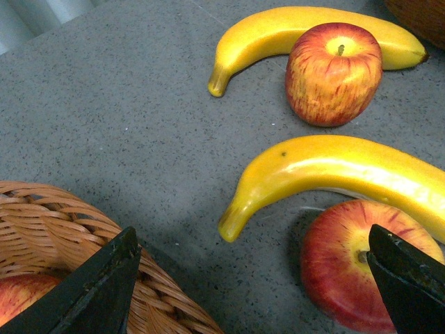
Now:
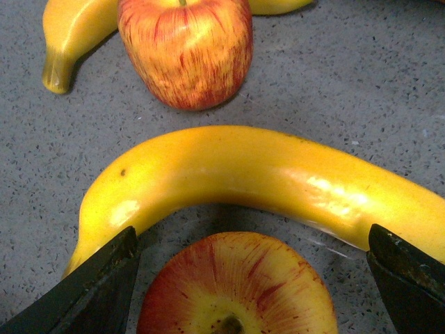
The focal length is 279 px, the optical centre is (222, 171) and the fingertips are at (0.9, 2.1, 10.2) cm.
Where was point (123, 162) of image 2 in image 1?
[282, 148]
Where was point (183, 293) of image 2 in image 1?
[343, 225]
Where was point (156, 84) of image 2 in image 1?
[308, 102]
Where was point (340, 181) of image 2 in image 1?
[440, 187]
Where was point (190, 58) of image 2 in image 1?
[344, 89]
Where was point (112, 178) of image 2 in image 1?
[275, 156]
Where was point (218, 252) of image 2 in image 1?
[367, 207]
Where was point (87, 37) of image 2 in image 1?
[243, 62]
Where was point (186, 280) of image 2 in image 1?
[345, 218]
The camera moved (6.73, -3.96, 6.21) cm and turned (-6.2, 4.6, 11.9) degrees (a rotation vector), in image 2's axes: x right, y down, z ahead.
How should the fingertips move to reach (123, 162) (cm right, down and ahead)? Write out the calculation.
Match in image 1: (282, 148)
Lens distortion: small
Without the rotation = (282, 148) rotated by (6.2, -4.6, -11.9) degrees = (251, 108)
Shift in x = 251 - 123 = 128 px
Pixels from centre = 251 - 222 = 29 px
Depth = (focal length * move right - pixels from centre * move ahead) / shift = (279 * 6.73 - 29 * 6.21) / 128 = (1877.67 - 180.09) / 128 = 1697.58 / 128 = 13.3 cm
Right of the camera = (x - centre x) * depth / focal length = (123 - 222) * 13.3 / 279 = -4.7 cm
Down from the camera = (y - centre y) * depth / focal length = (162 - 171) * 13.3 / 279 = -0.4 cm
From the fingertips = (right, down, depth) - fingertips = (-4.7, -0.4, 13.3) - (0.9, 2.1, 10.2) = (-5.6, -2.5, 3.1) cm
Between the fingers? no
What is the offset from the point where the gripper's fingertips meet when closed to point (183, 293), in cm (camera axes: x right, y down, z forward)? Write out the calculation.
Match in image 1: (343, 225)
Lens distortion: small
Without the rotation = (343, 225) rotated by (6.2, -4.6, -11.9) degrees = (321, 171)
Shift in x = 321 - 183 = 138 px
Pixels from centre = 321 - 222 = 99 px
Depth = (focal length * move right - pixels from centre * move ahead) / shift = (279 * 6.73 - 99 * 6.21) / 138 = (1877.67 - 614.79) / 138 = 1262.88 / 138 = 9.2 cm
Right of the camera = (x - centre x) * depth / focal length = (183 - 222) * 9.2 / 279 = -1.3 cm
Down from the camera = (y - centre y) * depth / focal length = (293 - 171) * 9.2 / 279 = 4.0 cm
From the fingertips = (right, down, depth) - fingertips = (-1.3, 4.0, 9.2) - (0.9, 2.1, 10.2) = (-2.2, 1.9, -1.0) cm
Between the fingers? maybe
